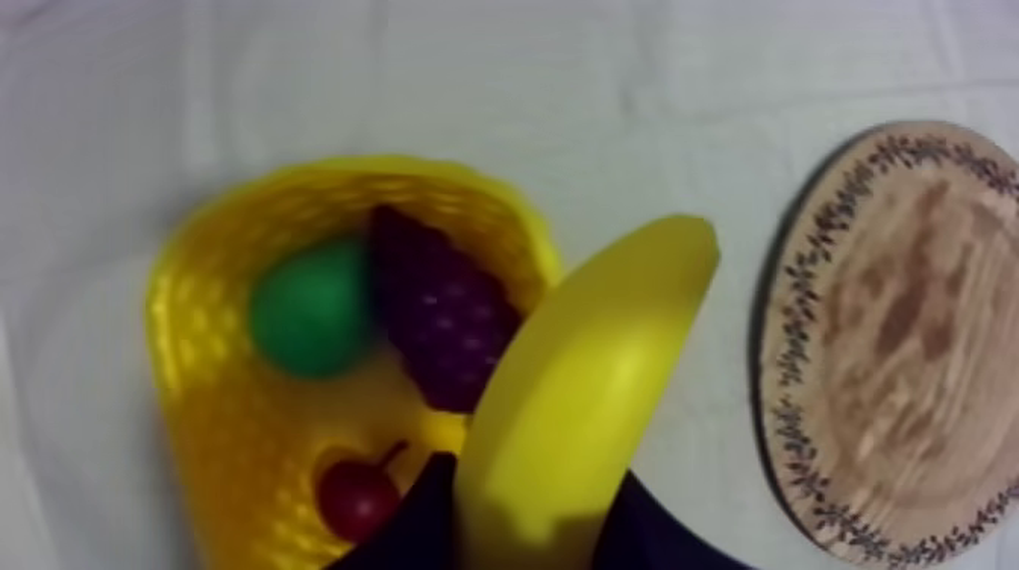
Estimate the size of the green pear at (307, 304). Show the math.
Real size ≈ 6.5 cm
Endpoints: (303, 252), (313, 376)
Size in the image = sqrt((313 - 303)^2 + (376 - 252)^2) = 124 px
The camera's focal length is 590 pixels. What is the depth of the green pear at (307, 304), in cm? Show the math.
Distance = focal length * real size / size in the image = 590 * 6.5 / 124 = 30.9 cm
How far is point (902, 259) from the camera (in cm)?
32.7
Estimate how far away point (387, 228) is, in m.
0.289
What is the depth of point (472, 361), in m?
0.289
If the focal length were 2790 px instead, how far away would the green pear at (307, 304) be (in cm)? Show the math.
Distance = focal length * real size / size in the image = 2790 * 6.5 / 124 = 146.2 cm
